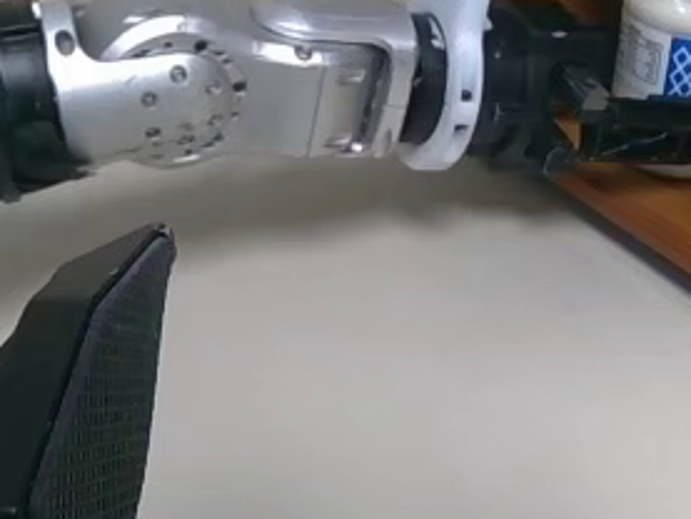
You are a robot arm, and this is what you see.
Question: The point at (303, 335) — depth?
[A] 7 in
[B] 5 in
[C] 10 in
[D] 14 in
Answer: D

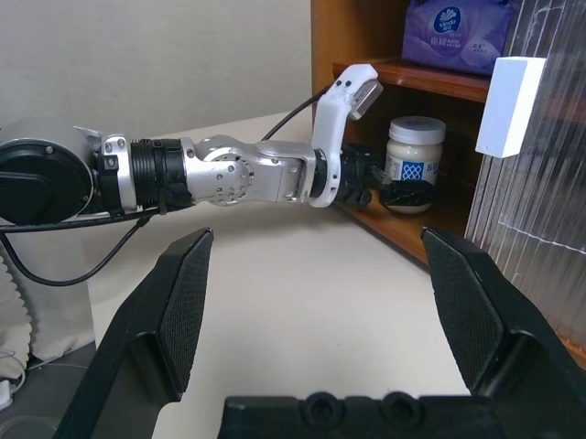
Question: The point at (430, 70) — depth?
[A] 12 in
[B] 17 in
Answer: A

